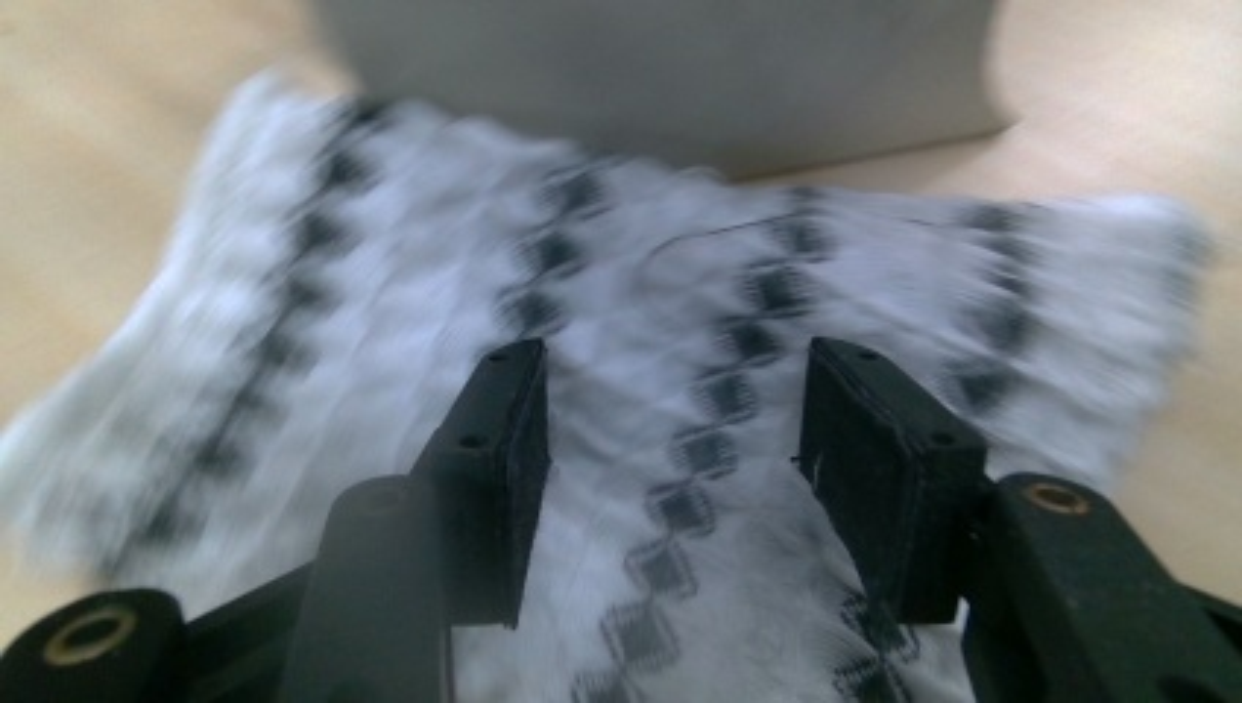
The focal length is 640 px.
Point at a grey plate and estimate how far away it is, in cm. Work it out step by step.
Location: (660, 57)
Edge pixels: (367, 87), (985, 87)
Apparent size = 985 − 367 = 618 px
Actual size ≈ 13.8 cm
Distance = focal length × actual size ÷ apparent size = 640 × 13.8 ÷ 618 = 14.3 cm
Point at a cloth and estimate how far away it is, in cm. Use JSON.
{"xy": [660, 276], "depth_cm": 12.5}
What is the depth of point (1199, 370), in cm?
12.7
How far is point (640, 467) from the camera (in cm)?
10.4
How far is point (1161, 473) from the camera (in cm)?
11.9
